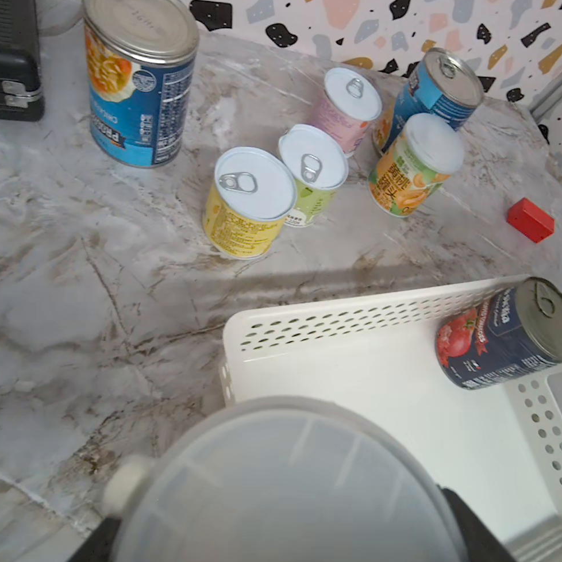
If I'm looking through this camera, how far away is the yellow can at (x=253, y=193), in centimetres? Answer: 33cm, roughly.
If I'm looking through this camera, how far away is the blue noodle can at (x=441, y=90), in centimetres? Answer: 43cm, roughly.
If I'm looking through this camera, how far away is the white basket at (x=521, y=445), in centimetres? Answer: 41cm, roughly.
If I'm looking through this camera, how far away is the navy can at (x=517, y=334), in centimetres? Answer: 33cm, roughly.
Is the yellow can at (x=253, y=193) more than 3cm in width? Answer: yes
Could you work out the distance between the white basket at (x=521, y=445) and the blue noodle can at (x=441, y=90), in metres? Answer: I get 0.37m.
